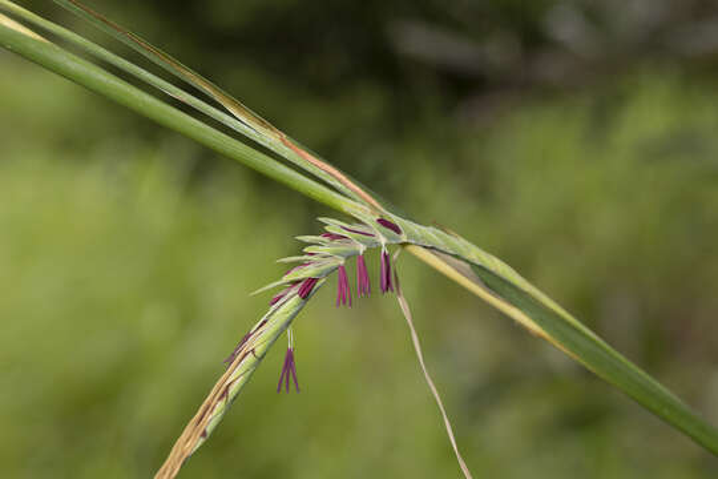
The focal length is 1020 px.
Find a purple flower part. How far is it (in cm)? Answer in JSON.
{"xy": [362, 277], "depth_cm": 12.3}
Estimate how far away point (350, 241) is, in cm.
11.7
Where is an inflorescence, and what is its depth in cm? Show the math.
Location: (326, 265)
Edges: (230, 363), (382, 218)
Span in pixels = √((382 - 230)² + (363 - 218)²) = 210 px
True span ≈ 2.4 cm
Distance = focal length × true span / span in pixels = 1020 × 2.4 / 210 = 11.7 cm
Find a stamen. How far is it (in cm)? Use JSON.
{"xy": [386, 273], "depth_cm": 12.4}
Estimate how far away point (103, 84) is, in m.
0.11
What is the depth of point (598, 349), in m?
0.13
